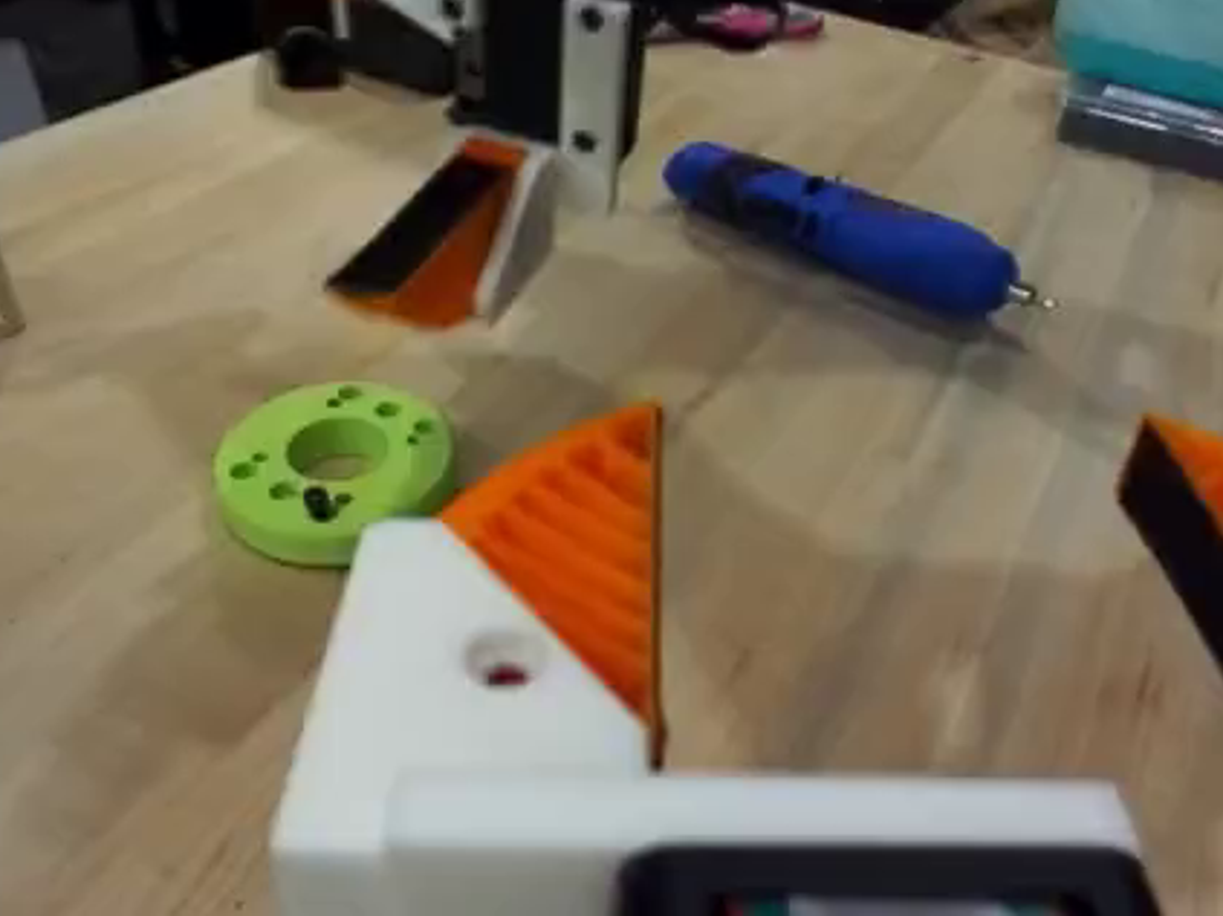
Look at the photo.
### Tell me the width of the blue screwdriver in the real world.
It's about 4 centimeters across.

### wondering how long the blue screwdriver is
Around 23 centimeters long.

